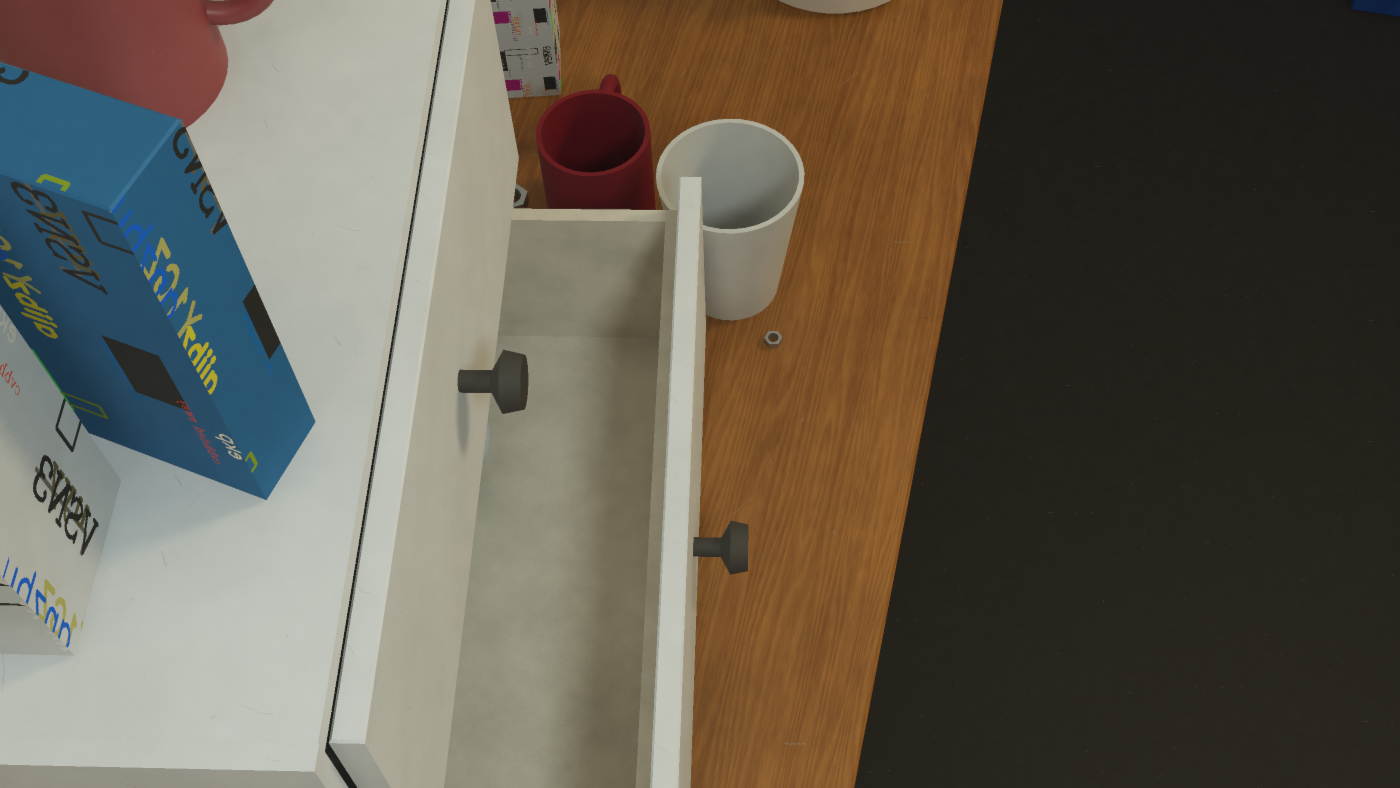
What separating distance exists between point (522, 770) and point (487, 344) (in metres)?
0.230

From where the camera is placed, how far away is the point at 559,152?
3.285 ft

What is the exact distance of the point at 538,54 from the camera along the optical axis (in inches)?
41.17

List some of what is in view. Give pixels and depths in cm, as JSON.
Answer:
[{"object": "mug", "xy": [596, 146], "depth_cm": 101.5}, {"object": "box", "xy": [139, 286], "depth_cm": 44.6}]

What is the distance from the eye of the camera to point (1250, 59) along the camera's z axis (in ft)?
7.218

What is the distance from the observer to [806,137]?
1.056 meters

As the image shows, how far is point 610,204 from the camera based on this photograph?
962 mm

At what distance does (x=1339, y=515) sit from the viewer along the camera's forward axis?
1.817 meters

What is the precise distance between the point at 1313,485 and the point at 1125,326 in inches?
11.65

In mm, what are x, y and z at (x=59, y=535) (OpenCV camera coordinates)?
(-208, 46, 508)

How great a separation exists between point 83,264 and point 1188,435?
63.88 inches

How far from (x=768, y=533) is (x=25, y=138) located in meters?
0.542

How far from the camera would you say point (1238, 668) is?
1720mm

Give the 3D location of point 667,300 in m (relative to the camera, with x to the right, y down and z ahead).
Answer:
(-0.017, -0.050, 0.832)

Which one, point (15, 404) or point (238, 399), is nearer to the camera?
point (15, 404)

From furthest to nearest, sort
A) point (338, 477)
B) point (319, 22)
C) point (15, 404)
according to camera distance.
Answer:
point (319, 22) > point (338, 477) > point (15, 404)

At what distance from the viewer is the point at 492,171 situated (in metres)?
0.751

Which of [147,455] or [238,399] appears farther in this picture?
[147,455]
